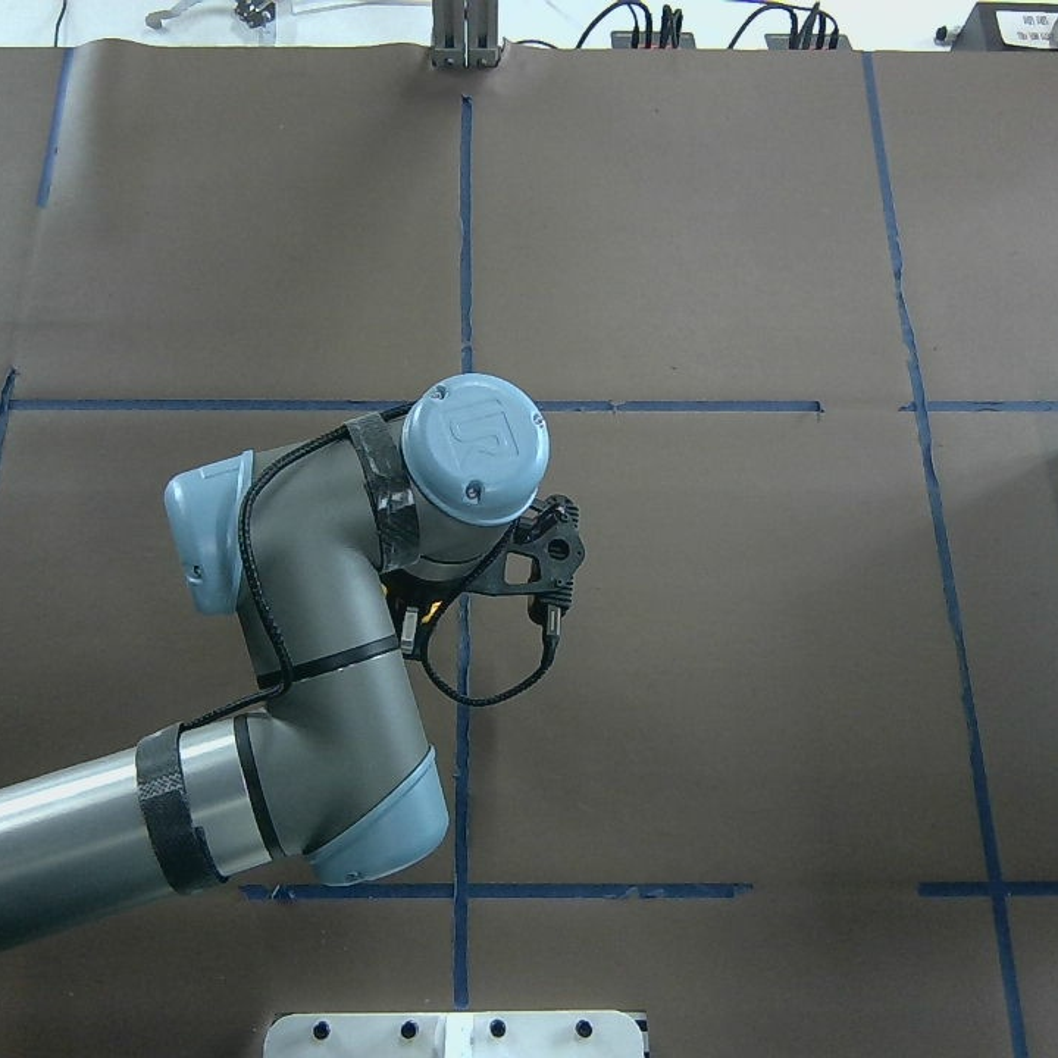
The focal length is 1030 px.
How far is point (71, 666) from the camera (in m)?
0.82
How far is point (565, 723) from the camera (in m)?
0.80
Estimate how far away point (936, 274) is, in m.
0.95
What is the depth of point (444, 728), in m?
0.80
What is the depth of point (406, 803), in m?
0.50
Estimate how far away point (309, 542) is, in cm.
50.4
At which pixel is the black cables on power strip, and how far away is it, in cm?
(822, 33), 113.2 cm
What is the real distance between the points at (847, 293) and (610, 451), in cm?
27.4
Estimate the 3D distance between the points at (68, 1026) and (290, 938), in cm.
16.2
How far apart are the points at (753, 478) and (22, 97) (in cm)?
79.9
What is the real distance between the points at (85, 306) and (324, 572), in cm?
55.8
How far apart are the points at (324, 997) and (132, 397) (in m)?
0.52
